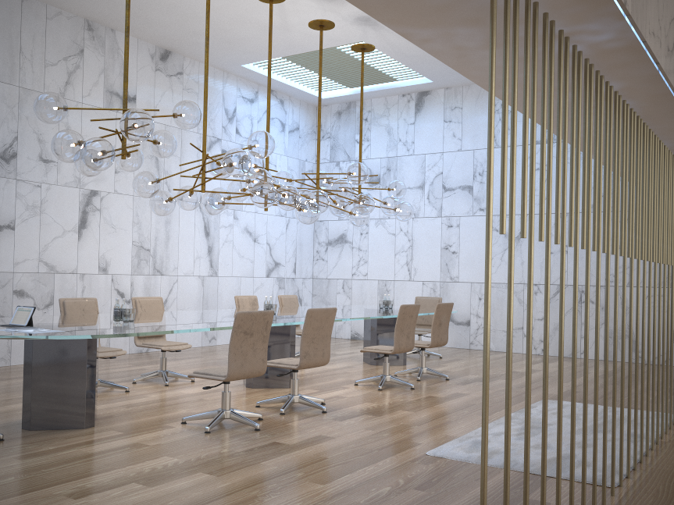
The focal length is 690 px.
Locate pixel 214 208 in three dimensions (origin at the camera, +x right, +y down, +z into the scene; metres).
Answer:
(-1.39, -0.51, 7.84)

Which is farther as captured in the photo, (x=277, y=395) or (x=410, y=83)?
(x=410, y=83)

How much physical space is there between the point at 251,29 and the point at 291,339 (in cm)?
509

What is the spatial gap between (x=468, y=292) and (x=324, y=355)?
6854 millimetres

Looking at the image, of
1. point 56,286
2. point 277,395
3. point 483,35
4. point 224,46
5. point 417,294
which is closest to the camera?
point 483,35

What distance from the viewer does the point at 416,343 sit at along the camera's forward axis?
899 centimetres

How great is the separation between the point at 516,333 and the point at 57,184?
8.10 metres

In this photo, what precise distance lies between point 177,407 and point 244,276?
6579mm

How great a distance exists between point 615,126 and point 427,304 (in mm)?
7706

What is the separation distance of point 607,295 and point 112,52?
8827 millimetres

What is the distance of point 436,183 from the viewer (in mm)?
13530

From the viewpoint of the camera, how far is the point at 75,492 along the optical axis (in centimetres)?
398

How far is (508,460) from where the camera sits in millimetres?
2638

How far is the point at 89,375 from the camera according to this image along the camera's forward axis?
5628 millimetres

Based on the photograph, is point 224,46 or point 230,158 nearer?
point 230,158

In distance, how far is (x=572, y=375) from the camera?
345 centimetres

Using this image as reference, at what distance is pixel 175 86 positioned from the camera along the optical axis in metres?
11.6

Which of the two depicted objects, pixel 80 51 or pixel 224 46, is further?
pixel 224 46

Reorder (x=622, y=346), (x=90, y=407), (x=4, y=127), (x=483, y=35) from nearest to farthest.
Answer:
(x=483, y=35) → (x=622, y=346) → (x=90, y=407) → (x=4, y=127)

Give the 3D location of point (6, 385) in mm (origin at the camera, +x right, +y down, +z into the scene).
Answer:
(-3654, 1477, 7540)

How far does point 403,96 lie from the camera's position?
46.0 feet

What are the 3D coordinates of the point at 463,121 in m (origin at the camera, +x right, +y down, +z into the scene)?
(2.40, -2.49, 13.28)

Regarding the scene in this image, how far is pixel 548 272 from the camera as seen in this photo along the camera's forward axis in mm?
3066
